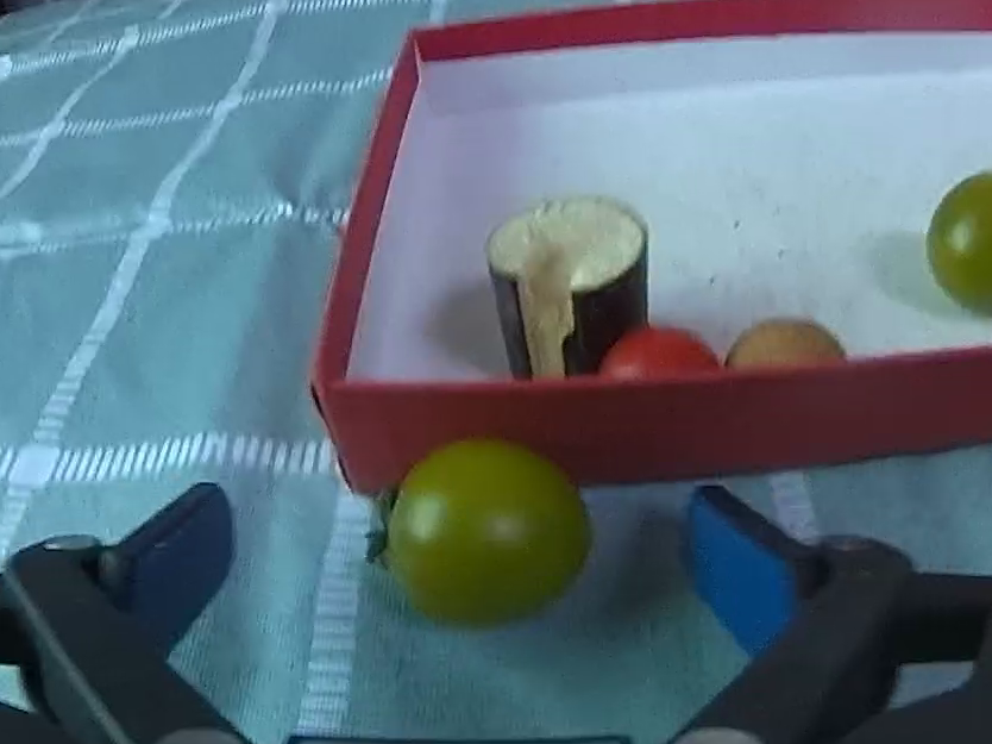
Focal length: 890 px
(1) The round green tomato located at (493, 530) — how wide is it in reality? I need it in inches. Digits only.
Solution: 1.4
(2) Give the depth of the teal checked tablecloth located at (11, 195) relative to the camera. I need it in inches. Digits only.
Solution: 13.1
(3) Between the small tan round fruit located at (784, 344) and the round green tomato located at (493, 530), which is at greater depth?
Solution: small tan round fruit
